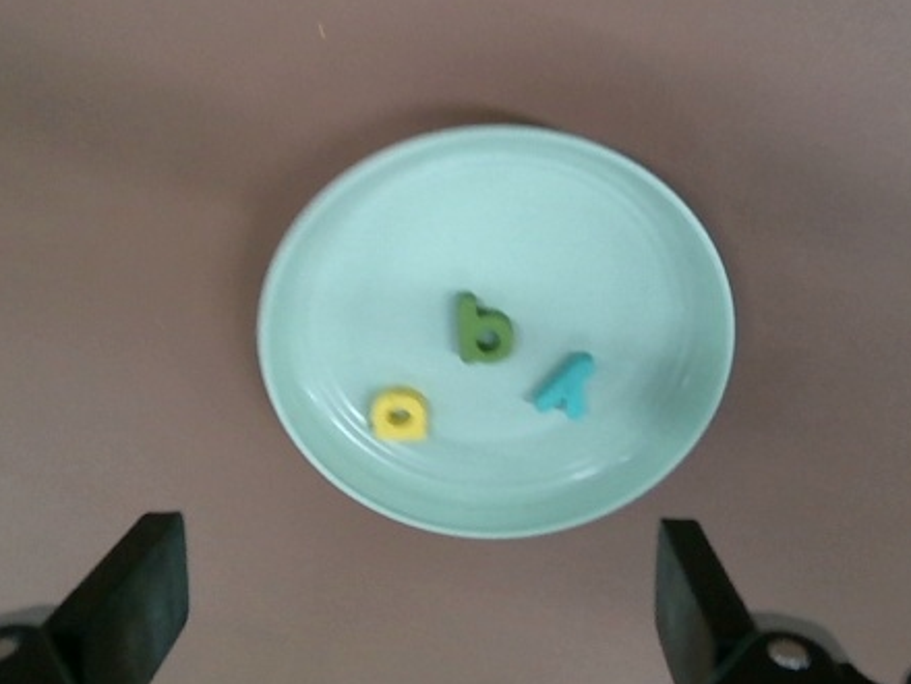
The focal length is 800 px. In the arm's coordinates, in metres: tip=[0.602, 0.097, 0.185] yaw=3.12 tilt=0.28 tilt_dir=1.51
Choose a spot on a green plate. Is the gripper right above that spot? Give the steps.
Green plate: pixel (537, 208)
Spot straight below the gripper: (454, 218)
Offset right in the picture ≈ 0.035 m
Offset up in the picture ≈ 0.004 m
Picture right, in the arm's axes = (cos(yaw), sin(yaw)) = (cos(3.12), sin(3.12)) = (-1.000, 0.022)
Picture up, in the arm's axes = (-sin(yaw), cos(yaw)) = (-0.022, -1.000)
Move = offset right × picture right + offset up × picture up = 0.035 × (-1.000, 0.022) + 0.004 × (-0.022, -1.000) = (-0.035, -0.003) m
Goal = tip + move = (0.602, 0.097) + (-0.035, -0.003) = (0.567, 0.094) m
Distance to move = √((-0.035)² + (-0.003)²) = 0.035 m
Lined up (within 0.02 m)? 0.035 ≥ 0.02, so no
